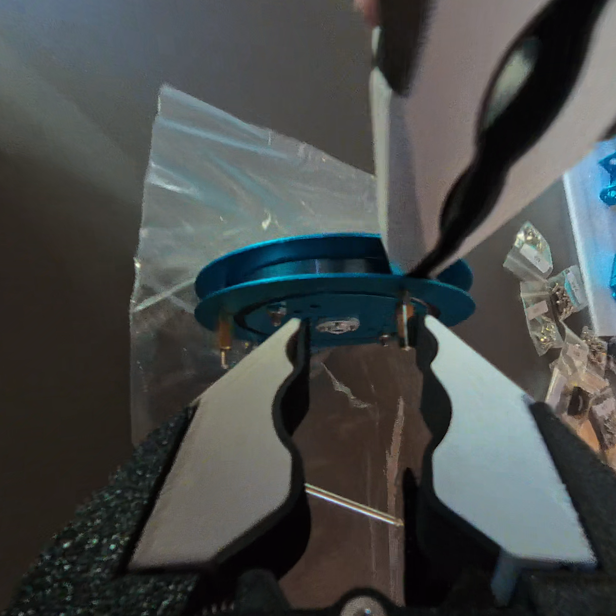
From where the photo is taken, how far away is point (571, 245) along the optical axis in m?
0.37

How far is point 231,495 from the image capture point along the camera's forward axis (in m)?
0.07

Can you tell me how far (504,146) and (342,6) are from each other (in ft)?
0.93

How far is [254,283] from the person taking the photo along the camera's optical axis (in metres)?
0.14

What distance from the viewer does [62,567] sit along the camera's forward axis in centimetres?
6.3

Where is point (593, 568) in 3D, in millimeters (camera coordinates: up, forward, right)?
(-39, 51, 43)

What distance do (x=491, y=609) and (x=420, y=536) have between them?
25 millimetres

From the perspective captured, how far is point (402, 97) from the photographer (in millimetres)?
89

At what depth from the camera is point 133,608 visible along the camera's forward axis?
0.06 meters

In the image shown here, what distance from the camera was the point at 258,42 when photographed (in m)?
0.29

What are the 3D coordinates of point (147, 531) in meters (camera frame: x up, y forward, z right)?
(-0.037, 0.067, -0.026)

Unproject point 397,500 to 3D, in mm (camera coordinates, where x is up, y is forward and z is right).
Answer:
(-120, 233, 56)

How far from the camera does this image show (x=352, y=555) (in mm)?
214

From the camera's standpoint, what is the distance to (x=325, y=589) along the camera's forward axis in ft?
0.67
